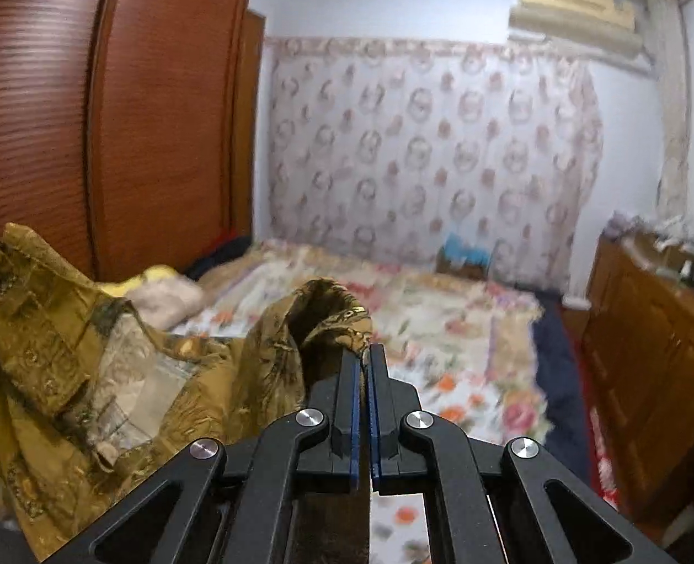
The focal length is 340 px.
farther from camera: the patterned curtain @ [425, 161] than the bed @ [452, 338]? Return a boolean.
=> True
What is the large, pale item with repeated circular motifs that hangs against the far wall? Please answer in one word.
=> Curtain
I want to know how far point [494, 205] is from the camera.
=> 196 centimetres.
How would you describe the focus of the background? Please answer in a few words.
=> Soft and somewhat blurry
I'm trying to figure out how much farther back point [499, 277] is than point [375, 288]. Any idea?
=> 62 centimetres.
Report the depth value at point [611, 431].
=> 113 centimetres.
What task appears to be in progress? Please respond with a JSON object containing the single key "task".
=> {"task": "handling a piece of fabric with a gripper"}
